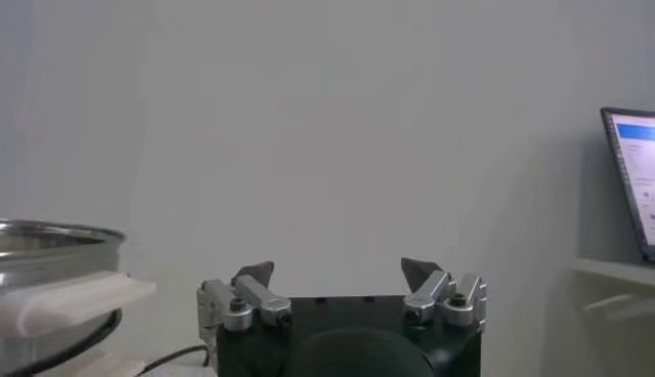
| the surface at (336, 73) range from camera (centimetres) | 57.9 |
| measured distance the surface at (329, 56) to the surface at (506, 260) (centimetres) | 46.2 |
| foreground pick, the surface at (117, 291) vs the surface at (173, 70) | surface at (117, 291) |
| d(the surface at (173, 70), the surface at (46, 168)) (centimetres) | 26.2 |
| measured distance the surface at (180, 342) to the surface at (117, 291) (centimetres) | 36.5 |
